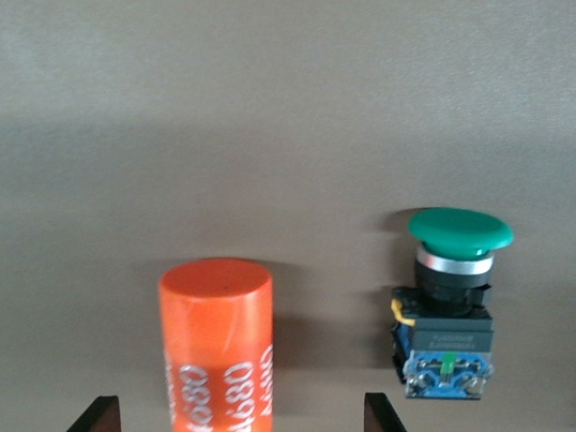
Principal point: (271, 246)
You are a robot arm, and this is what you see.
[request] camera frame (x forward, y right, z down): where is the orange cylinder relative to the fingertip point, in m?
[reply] (-0.008, -0.010, -0.042)
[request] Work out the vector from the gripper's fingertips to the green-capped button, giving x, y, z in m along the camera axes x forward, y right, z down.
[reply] (-0.008, 0.080, -0.067)
